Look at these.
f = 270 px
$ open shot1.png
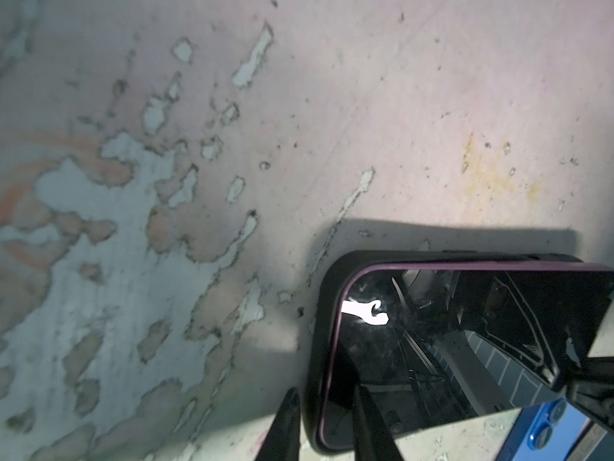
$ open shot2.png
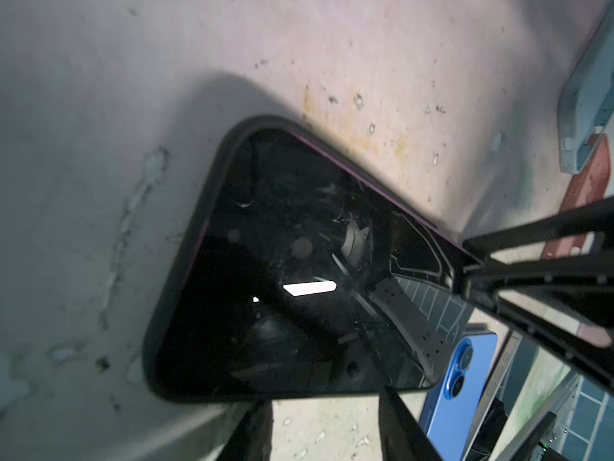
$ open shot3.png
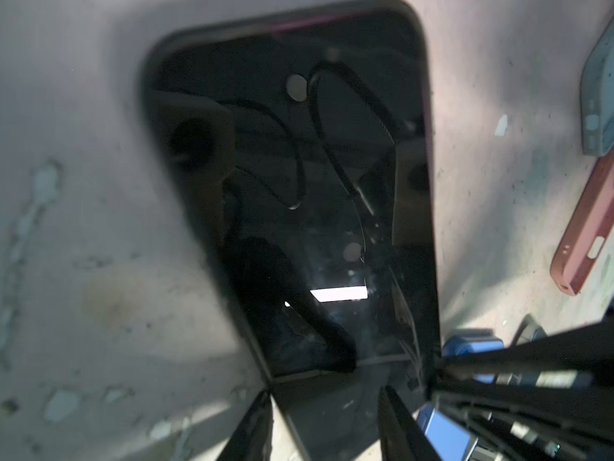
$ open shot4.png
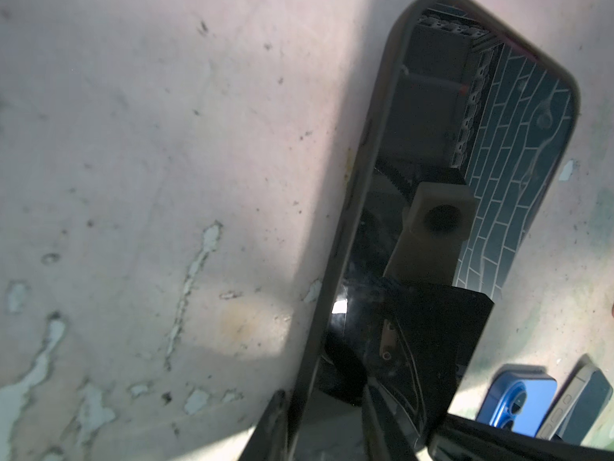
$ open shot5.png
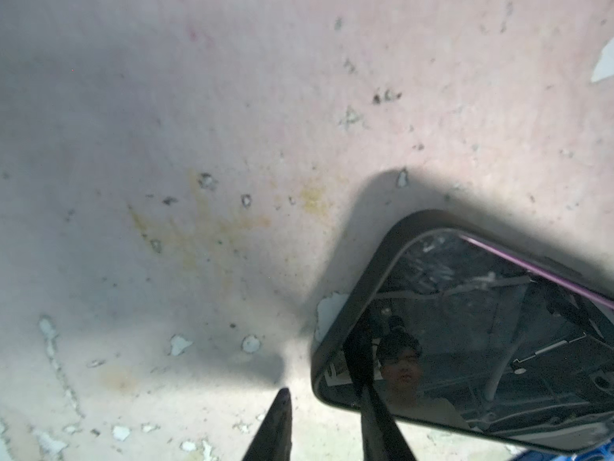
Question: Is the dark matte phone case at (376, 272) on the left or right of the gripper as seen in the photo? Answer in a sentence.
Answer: Pretty sure it's right.

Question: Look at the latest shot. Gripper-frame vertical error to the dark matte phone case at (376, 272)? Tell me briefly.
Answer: Target offset 44mm up.

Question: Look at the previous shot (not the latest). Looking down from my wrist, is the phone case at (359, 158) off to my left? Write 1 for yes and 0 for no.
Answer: 0

